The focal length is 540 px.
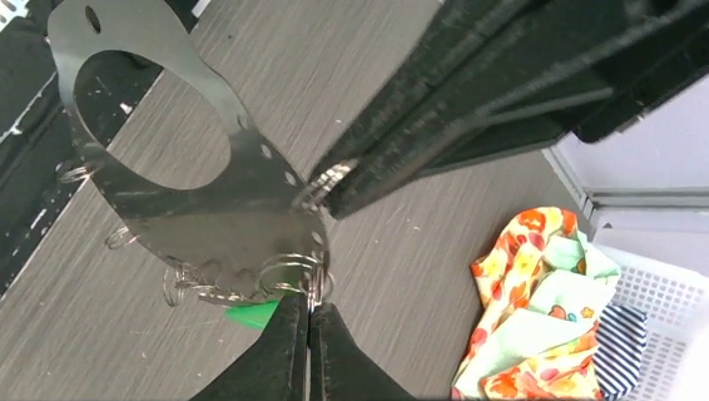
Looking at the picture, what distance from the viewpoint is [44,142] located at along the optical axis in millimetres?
382

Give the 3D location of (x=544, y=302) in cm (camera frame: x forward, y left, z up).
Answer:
(73.9, -25.5, -13.9)

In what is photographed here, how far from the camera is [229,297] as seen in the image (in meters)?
0.163

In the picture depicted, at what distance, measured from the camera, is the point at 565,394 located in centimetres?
66.8

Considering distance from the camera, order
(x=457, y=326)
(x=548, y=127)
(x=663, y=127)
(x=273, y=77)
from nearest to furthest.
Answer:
(x=548, y=127) < (x=273, y=77) < (x=457, y=326) < (x=663, y=127)

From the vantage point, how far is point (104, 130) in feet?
1.357

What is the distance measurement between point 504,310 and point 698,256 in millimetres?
352

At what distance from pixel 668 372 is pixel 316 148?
1.852ft

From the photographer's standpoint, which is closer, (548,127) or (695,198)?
(548,127)

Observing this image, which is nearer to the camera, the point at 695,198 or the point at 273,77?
the point at 273,77

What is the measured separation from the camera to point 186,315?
454 millimetres

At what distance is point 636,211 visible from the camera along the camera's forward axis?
946mm

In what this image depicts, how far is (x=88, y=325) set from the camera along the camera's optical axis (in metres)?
0.400

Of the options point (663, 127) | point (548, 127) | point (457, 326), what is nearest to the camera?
point (548, 127)

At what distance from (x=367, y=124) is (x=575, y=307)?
0.692 meters

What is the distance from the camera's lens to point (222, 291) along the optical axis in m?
0.165

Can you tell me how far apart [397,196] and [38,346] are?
0.393 meters

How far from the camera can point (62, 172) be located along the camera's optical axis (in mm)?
391

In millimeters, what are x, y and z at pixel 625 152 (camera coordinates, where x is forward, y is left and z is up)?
(883, -424, 74)

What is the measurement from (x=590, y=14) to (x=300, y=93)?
0.443 metres

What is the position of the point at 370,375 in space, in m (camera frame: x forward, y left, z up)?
(0.088, -0.002, -0.029)

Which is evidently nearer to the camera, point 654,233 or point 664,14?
point 664,14

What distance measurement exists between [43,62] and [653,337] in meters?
0.796
